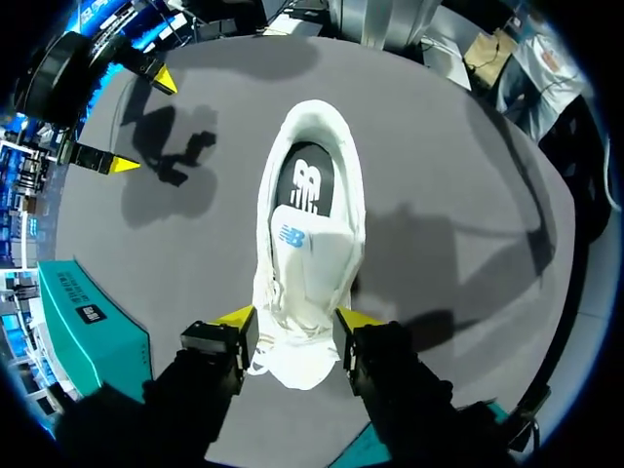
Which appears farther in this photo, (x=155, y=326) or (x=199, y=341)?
(x=155, y=326)

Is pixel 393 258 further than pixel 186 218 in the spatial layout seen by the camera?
No

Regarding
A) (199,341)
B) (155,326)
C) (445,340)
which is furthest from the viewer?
(155,326)

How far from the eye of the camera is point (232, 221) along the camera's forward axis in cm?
25.2

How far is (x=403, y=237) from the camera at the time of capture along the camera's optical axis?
0.24 m

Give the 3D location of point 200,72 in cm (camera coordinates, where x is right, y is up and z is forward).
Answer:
(-20.3, 31.2, 27.0)

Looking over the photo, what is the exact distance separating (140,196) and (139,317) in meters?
0.21

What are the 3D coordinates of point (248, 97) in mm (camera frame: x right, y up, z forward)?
(-87, 207, 259)

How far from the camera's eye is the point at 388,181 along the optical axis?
24.0cm

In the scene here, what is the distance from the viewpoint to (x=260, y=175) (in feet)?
0.83

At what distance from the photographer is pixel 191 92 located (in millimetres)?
269

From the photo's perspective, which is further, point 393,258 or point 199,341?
point 393,258

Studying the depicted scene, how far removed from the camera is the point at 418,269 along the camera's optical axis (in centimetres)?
23.2

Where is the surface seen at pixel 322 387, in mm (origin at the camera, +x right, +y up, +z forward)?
(24, -219, 232)

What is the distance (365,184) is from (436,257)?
13.5 centimetres

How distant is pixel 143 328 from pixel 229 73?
478mm

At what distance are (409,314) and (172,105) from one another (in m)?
0.52

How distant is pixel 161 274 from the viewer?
258 millimetres

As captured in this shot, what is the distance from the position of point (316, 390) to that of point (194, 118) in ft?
1.51

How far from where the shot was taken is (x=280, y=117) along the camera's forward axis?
0.25 meters

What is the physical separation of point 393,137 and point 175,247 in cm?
34.4

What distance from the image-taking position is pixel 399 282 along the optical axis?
0.23 metres

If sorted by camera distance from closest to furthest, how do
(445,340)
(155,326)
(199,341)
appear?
(199,341) → (445,340) → (155,326)
